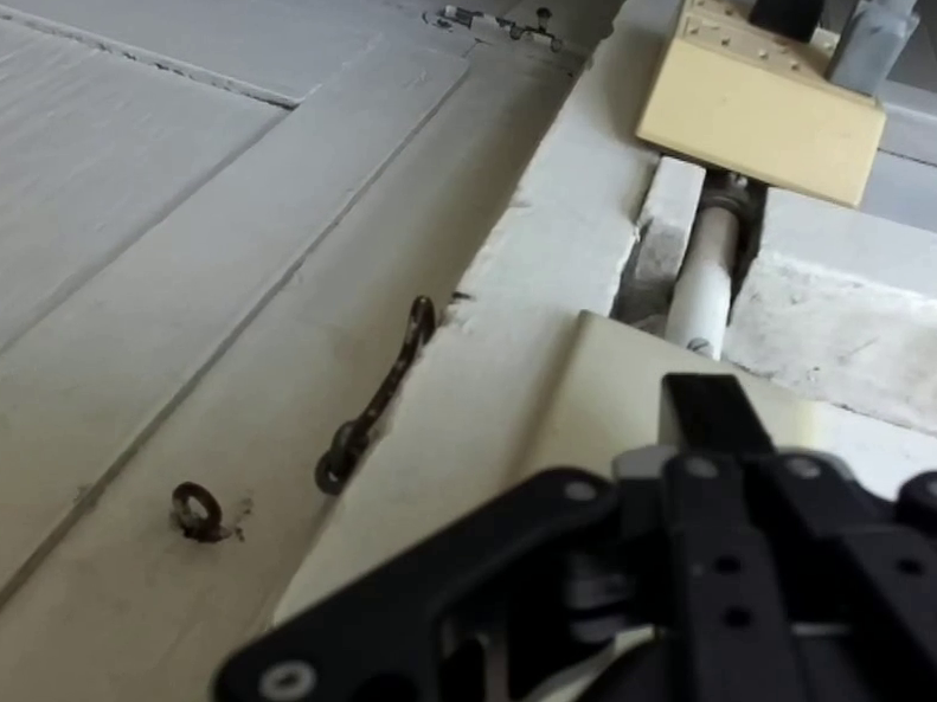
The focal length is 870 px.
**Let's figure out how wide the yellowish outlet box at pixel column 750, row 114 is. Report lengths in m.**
The yellowish outlet box at pixel column 750, row 114 is roughly 0.085 m across.

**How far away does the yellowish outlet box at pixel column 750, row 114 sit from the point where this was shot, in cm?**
Relative to the camera, the yellowish outlet box at pixel column 750, row 114 sits at a depth of 31.7 cm.

